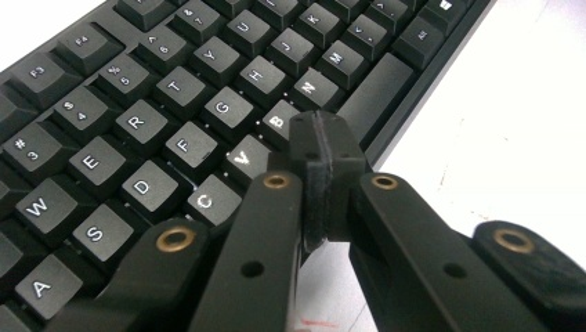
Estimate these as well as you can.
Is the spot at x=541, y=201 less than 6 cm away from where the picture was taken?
no
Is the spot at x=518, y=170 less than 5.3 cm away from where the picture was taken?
no
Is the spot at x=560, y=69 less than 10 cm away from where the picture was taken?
no
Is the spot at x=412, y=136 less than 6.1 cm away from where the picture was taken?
no
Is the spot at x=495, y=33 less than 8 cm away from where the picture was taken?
no
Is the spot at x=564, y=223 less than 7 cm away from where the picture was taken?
no
